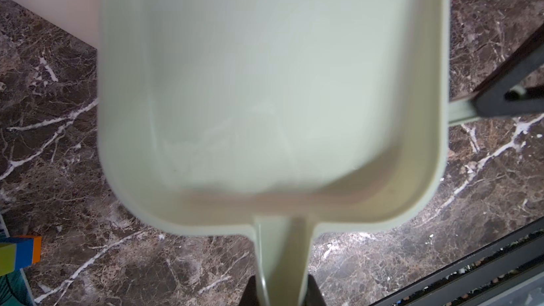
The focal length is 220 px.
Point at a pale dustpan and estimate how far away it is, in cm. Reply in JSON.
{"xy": [273, 78], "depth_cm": 9.1}
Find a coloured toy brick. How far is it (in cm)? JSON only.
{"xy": [36, 238], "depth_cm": 29.6}
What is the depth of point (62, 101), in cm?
30.8
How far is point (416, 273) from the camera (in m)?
0.297
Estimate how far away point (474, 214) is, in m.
0.299
